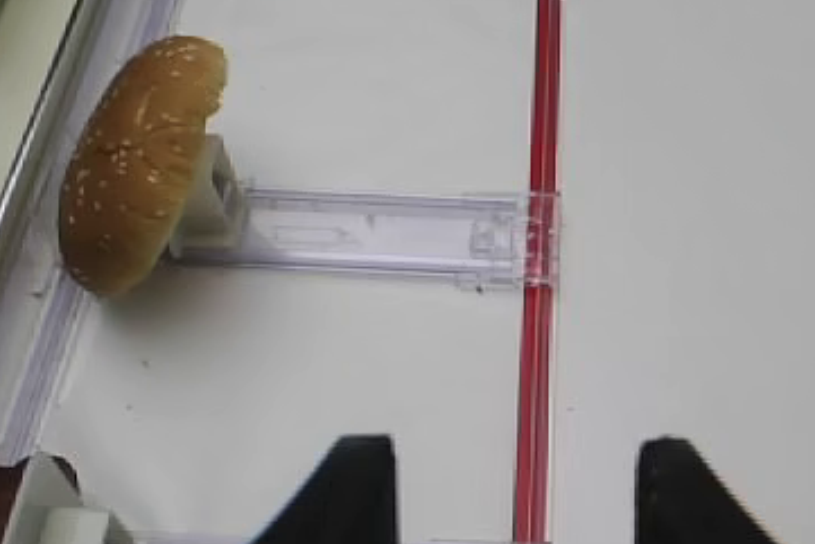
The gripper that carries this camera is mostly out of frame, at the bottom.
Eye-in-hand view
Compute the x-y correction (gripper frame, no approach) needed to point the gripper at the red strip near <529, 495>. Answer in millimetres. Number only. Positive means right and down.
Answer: [5, 136]
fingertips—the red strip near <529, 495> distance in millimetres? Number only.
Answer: 237
